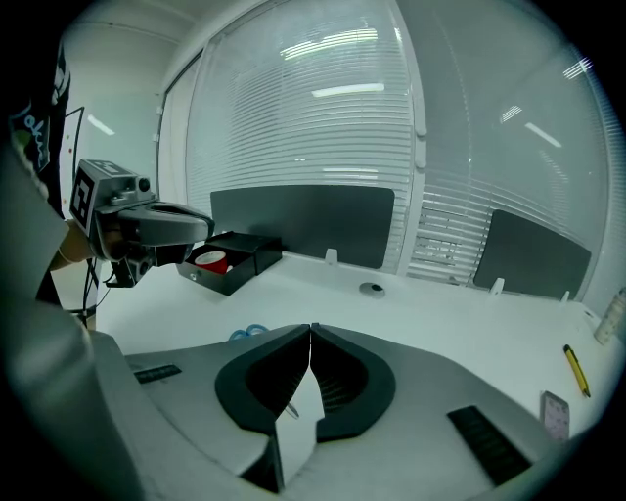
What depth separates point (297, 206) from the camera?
1.535 feet

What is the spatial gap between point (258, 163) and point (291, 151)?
161 mm

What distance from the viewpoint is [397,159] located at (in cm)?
34.6

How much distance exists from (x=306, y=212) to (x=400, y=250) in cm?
31.4

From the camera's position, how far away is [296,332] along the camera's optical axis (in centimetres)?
9.7

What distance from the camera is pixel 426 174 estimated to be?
318 millimetres

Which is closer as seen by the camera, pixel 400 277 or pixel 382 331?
pixel 382 331

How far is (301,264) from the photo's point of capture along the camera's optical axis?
48.0cm

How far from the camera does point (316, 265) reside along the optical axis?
1.566ft

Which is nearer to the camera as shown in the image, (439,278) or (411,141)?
(411,141)

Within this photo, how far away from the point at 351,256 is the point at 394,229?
15.2 centimetres

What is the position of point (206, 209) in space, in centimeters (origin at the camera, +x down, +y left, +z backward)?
(-22.9, 63.1, -75.4)

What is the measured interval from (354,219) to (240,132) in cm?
63.4

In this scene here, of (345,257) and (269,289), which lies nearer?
(269,289)

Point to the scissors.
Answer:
(248, 333)

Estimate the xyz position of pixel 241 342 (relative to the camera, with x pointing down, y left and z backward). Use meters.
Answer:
(0.054, 0.041, -0.071)

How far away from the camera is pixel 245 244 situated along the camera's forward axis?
449 mm

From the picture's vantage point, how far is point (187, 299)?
0.896ft
